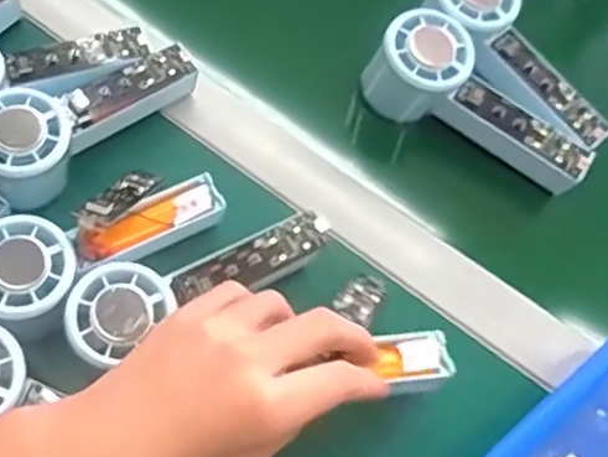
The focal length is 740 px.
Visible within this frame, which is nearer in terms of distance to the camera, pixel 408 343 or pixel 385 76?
pixel 408 343

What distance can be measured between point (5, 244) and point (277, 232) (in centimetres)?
15.3

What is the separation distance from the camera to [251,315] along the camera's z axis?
1.212 ft

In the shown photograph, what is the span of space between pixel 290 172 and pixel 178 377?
229 millimetres

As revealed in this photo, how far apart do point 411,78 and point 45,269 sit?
0.819 feet

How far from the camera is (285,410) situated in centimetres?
32.8

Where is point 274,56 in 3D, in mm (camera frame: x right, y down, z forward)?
(-99, -555, 2352)

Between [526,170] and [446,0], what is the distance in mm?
122

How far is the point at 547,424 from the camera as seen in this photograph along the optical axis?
1.422 ft

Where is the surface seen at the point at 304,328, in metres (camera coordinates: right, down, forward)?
(-0.001, 0.047, 0.363)

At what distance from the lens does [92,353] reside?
14.73 inches

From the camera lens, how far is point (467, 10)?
495 mm

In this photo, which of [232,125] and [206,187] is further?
[232,125]

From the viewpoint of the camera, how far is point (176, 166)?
502mm

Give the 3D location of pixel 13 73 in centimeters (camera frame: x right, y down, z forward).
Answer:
(-18.1, -9.6, 43.7)

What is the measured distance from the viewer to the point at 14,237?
0.386 m

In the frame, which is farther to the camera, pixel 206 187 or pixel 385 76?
pixel 385 76

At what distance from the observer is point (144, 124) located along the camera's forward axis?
48.4 cm

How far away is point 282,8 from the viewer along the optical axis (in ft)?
7.497

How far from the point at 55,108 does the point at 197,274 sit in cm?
12.9

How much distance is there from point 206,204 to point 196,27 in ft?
6.276
